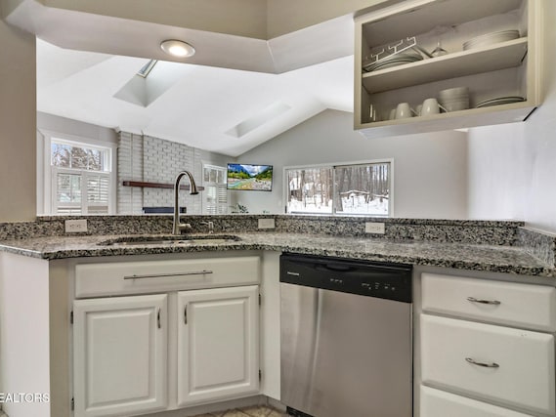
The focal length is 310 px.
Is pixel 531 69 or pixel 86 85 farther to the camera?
pixel 86 85

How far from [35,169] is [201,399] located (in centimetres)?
157

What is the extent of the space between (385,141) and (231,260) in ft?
17.6

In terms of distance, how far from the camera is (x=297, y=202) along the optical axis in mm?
7371

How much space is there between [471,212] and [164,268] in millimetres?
4834

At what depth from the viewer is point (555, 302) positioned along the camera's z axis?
1.03 meters

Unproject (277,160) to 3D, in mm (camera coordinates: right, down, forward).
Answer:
(-25, -1168, 7563)

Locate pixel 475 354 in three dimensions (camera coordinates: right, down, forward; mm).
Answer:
(722, 533, 1144)

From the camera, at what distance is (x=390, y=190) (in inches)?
243

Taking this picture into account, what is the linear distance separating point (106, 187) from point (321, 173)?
4.33 metres

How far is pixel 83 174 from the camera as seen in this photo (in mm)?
5006

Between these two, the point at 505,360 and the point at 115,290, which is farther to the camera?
the point at 115,290

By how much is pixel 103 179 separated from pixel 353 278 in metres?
5.21

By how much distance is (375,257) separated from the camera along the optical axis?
4.28 feet

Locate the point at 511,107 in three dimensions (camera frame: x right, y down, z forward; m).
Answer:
(0.97, -0.42, 1.30)

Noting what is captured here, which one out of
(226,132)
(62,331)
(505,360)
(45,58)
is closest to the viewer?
(505,360)

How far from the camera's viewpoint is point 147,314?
143 centimetres

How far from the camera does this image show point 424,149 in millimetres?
5806

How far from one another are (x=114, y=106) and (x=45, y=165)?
4.33ft

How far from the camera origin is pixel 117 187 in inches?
214

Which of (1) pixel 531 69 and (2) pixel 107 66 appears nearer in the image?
(1) pixel 531 69

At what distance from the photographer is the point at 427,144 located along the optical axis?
577cm

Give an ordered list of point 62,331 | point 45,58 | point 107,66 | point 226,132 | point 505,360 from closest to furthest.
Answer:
point 505,360, point 62,331, point 45,58, point 107,66, point 226,132
